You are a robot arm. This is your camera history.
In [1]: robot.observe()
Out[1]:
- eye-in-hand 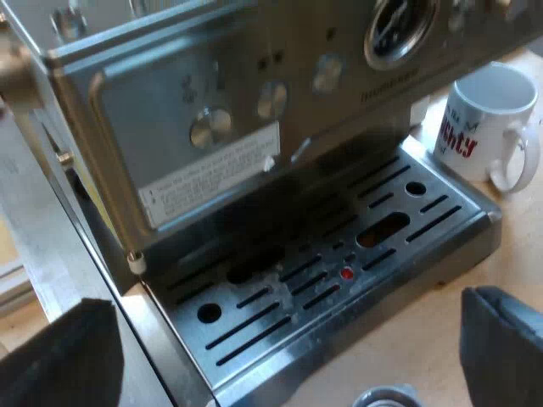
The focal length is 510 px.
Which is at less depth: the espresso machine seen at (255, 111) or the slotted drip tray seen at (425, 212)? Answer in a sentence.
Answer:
Checking the espresso machine seen at (255, 111) against the slotted drip tray seen at (425, 212), the one with less depth is the espresso machine.
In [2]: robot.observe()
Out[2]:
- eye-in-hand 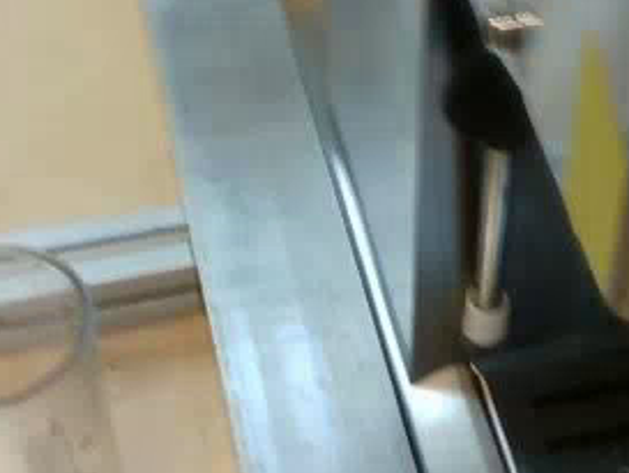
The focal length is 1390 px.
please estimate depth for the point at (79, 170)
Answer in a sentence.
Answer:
In this image, the depth of the point at (79, 170) is roughly 0.567 metres.
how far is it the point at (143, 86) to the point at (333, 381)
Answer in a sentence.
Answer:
The point at (143, 86) and the point at (333, 381) sit about 0.204 metres from each other.
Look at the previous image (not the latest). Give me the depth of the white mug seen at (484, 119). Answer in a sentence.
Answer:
The white mug seen at (484, 119) has a depth from the camera of 0.497 metres.
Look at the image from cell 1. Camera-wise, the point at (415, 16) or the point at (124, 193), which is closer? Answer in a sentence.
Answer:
Weighing the point at (415, 16) against the point at (124, 193) for camera distance, the nearer is the point at (124, 193).
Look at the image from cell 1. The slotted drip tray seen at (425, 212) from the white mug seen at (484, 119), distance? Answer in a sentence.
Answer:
A straight line from the slotted drip tray seen at (425, 212) to the white mug seen at (484, 119) would be 0.117 metres long.
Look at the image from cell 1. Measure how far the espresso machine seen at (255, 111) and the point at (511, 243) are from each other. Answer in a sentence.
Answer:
Taking depth into account, the espresso machine seen at (255, 111) and the point at (511, 243) are 0.384 metres apart.
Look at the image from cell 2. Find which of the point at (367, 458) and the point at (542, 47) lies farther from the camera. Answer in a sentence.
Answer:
Of the point at (367, 458) and the point at (542, 47), the more remote from the camera is the point at (367, 458).
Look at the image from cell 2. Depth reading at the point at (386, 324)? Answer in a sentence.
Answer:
The distance between the camera and the point at (386, 324) comes out to 0.451 metres.
